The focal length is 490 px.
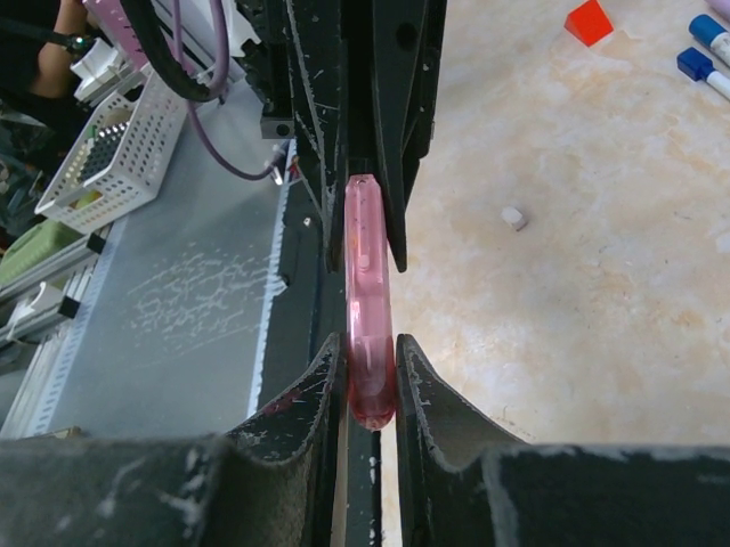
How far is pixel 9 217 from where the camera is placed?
3.02 meters

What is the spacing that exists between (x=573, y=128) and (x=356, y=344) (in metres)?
0.34

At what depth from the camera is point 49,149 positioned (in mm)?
3010

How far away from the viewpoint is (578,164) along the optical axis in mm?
370

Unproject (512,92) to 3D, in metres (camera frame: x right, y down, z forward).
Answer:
(0.138, -0.169, 0.454)

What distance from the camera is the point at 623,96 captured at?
378 millimetres

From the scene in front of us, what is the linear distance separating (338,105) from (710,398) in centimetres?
23.9

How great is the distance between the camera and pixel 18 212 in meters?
3.04

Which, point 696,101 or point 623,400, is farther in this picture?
point 696,101

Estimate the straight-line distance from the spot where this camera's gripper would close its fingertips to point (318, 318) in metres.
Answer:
0.30

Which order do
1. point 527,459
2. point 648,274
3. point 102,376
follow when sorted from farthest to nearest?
point 102,376 → point 648,274 → point 527,459

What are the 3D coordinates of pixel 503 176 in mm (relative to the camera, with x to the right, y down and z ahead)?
(117, -82, 409)

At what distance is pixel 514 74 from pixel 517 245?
0.20 meters

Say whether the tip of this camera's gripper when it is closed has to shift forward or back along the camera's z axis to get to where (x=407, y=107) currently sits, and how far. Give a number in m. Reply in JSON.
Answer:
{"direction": "forward", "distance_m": 0.020}

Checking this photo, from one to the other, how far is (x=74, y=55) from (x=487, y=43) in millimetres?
1242

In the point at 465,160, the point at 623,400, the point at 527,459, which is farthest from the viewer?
the point at 465,160

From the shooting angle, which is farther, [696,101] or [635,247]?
[696,101]

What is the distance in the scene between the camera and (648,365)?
0.27 meters

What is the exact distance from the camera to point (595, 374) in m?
0.29

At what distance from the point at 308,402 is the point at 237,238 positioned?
51.9cm

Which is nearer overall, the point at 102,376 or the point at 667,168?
the point at 667,168

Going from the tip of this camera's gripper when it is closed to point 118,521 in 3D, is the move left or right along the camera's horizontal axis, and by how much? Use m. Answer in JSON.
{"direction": "left", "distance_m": 0.020}

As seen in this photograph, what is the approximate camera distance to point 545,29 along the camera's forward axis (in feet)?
1.56

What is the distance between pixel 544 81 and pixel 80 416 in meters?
0.62

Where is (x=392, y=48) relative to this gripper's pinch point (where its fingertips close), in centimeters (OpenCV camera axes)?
(0.6, -9.7, 1.6)

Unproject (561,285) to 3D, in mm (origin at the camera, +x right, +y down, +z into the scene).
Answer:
(134, 8, 328)

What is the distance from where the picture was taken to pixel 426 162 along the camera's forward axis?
0.47 metres
